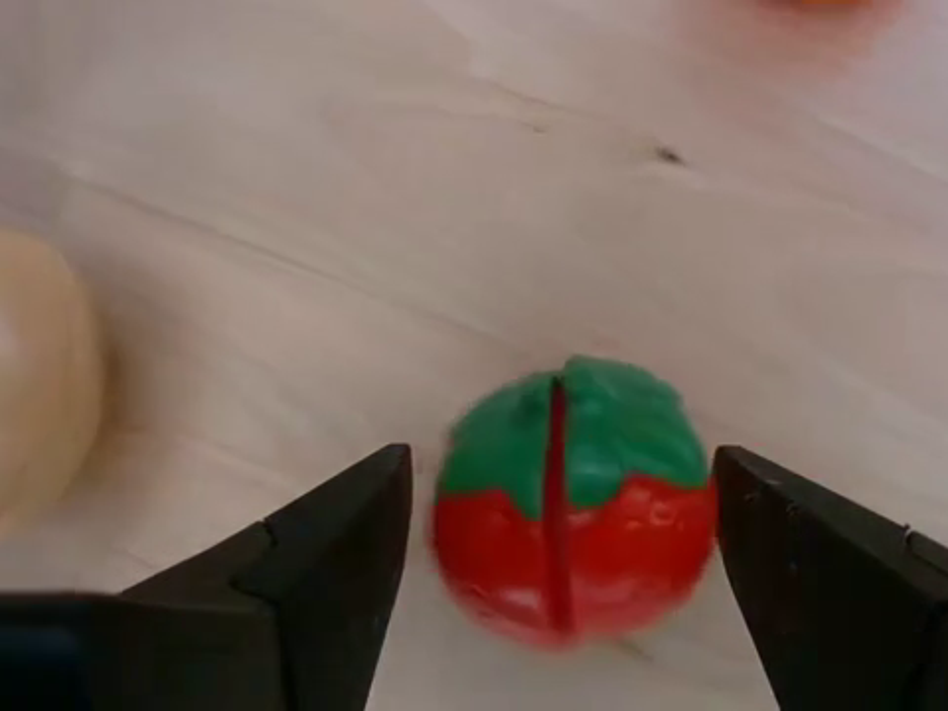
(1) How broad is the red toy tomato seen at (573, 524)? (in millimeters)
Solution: 43mm
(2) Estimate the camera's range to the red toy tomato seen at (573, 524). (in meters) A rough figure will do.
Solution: 0.09m
